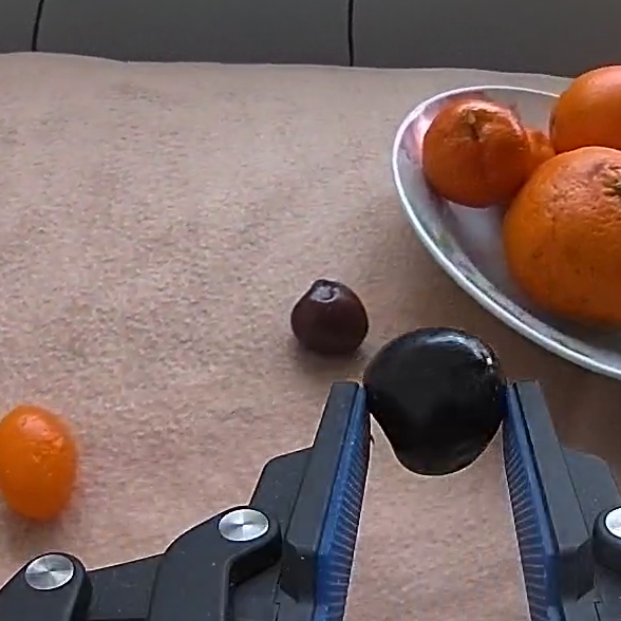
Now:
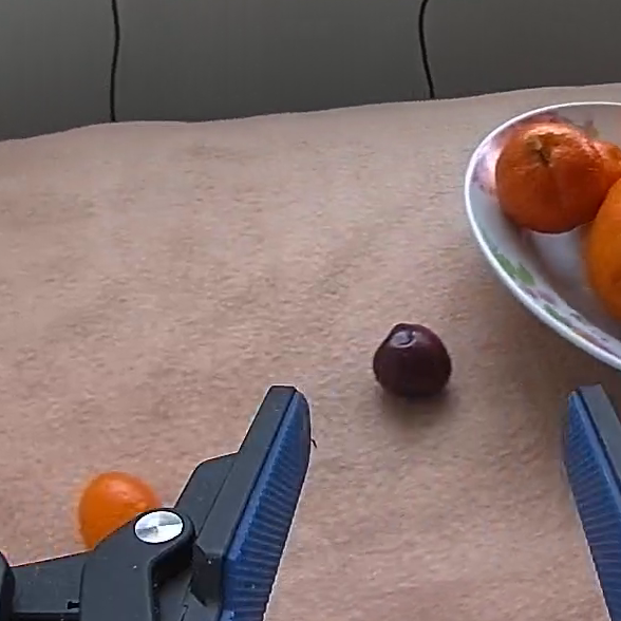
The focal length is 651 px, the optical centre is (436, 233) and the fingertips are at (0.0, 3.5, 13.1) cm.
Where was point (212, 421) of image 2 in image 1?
[127, 362]
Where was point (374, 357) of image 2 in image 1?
[292, 310]
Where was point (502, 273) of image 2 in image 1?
[427, 240]
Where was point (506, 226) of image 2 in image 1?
[429, 195]
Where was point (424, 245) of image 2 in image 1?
[343, 206]
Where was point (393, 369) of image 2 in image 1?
[311, 323]
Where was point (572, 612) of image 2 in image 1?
[483, 573]
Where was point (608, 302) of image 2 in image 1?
[524, 277]
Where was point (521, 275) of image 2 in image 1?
[443, 243]
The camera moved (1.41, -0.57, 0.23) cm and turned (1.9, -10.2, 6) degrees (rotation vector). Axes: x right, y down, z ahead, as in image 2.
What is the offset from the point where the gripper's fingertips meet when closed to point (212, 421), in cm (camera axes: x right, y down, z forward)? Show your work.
In image 1: (127, 362)
Lens distortion: too large to triangulate
Estimated depth ≈ 18.9 cm
Right of the camera ≈ -7.0 cm
Down from the camera ≈ 5.9 cm
Offset = (right, down, depth) − fingertips = (-7.0, 5.9, 18.9) − (0.0, 3.5, 13.1) = (-7.0, 2.4, 5.8) cm
Would closing now pinch that exact spot? no
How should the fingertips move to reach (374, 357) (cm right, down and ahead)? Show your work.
In image 1: (292, 310)
Lens distortion: small
With the camera's turn undone = (292, 310) rotated by (-1.9, 10.2, -6) degrees = (419, 338)
Parallax in x = 419 − 374 = 45 px
Pixels from centre = 419 − 436 = -17 px
Depth = (focal length × move right − pixels from centre × move ahead) / parallax = (651 × 1.41 − (-17) × 0.23) / 45 = (917.91 − (-3.91)) / 45 = 921.82 / 45 = 20.5 cm
Right of the camera = (x − centre x) × depth / focal length = (374 − 436) × 20.5 / 651 = -2.0 cm
Down from the camera = (y − centre y) × depth / focal length = (357 − 233) × 20.5 / 651 = 3.9 cm
Offset = (right, down, depth) − fingertips = (-2.0, 3.9, 20.5) − (0.0, 3.5, 13.1) = (-2.0, 0.4, 7.4) cm
Would closing now pinch that exact spot? no
